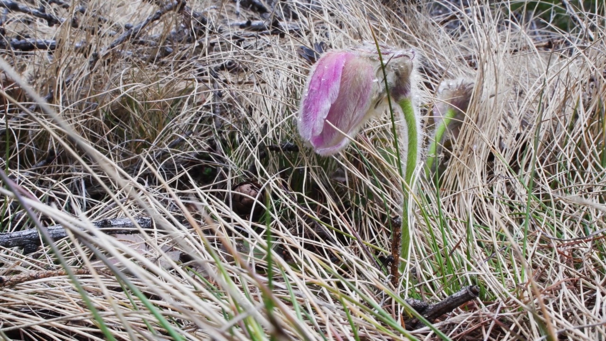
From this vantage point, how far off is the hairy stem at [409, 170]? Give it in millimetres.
204
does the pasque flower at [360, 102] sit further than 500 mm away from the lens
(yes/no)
No.
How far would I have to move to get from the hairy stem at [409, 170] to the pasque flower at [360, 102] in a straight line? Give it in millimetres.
28
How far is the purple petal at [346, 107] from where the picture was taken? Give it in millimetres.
203
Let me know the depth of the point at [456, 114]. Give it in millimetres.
260
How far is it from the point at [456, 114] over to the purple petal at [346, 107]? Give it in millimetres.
76
